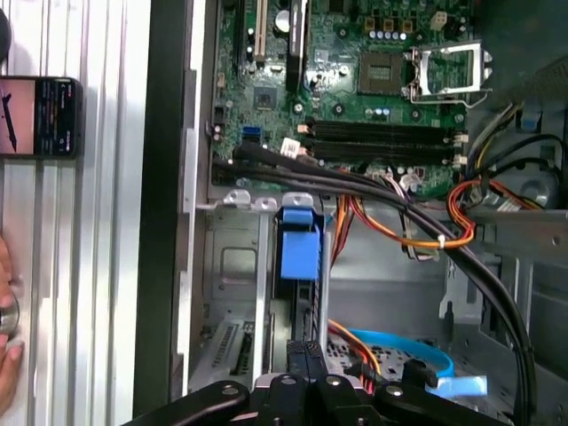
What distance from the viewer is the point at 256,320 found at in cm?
20.2

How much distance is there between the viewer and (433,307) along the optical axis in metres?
0.360

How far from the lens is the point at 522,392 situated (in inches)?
8.67

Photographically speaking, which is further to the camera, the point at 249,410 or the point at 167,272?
the point at 167,272

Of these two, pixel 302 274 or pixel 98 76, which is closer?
pixel 302 274

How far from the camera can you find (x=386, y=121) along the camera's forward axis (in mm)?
339

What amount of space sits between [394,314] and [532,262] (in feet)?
0.488

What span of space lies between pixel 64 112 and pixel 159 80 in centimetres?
21.8

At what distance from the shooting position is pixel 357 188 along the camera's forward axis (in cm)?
27.4

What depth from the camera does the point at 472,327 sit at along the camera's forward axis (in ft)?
1.022

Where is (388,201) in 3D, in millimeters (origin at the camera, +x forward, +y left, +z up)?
(280, -83, 13)

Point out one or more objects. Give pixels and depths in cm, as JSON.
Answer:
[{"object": "phone", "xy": [40, 115], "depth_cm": 33.7}]

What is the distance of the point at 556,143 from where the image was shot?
0.350 m

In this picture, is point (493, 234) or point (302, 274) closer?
point (302, 274)

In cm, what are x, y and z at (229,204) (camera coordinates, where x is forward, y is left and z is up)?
(19.9, 3.1, 0.7)

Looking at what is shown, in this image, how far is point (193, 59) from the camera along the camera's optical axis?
0.186m

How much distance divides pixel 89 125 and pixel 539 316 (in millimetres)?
452

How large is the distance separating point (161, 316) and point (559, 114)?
1.350 feet
